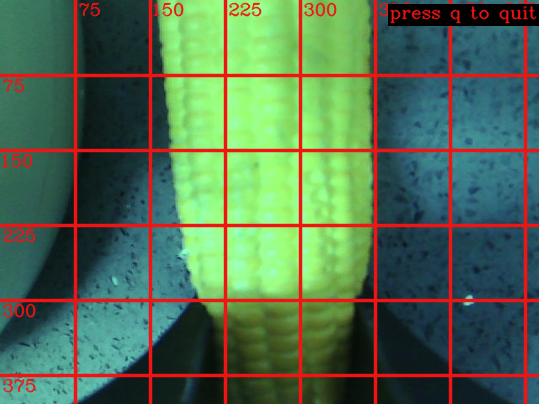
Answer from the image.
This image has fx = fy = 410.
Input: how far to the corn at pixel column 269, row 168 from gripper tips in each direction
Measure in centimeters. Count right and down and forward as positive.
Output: -0.2, -4.8, -2.3
